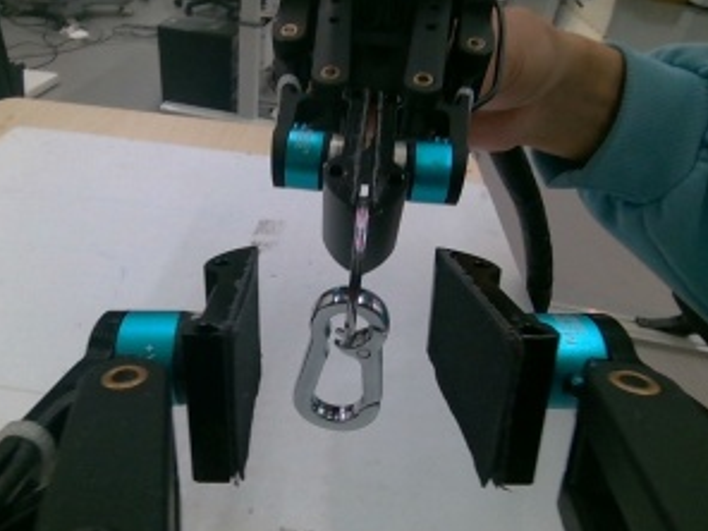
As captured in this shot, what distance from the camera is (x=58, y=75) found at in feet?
7.327

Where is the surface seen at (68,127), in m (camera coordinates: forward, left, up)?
(0.564, 0.329, 0.159)

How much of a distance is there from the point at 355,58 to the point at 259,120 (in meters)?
2.013

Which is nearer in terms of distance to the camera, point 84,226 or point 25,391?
point 25,391

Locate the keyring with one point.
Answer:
[357, 302]

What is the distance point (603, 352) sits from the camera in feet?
0.266

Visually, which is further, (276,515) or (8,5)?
(8,5)

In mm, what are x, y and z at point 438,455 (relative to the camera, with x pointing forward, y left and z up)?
(292, -46, -105)

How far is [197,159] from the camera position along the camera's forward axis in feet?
1.675

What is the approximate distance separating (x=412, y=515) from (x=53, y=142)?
18.86 inches

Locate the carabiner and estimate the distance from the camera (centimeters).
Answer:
(340,371), 32.5 centimeters

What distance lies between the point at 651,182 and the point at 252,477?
245 millimetres

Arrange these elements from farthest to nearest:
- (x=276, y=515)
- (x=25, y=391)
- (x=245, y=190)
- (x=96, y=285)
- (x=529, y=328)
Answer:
(x=245, y=190), (x=96, y=285), (x=25, y=391), (x=276, y=515), (x=529, y=328)

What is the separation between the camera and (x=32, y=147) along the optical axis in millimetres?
483

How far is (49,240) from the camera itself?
0.378 m

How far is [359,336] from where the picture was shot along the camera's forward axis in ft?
0.380

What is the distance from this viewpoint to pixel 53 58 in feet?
7.813

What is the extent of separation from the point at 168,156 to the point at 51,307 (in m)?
0.226

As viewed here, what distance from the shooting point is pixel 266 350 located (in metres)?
0.329
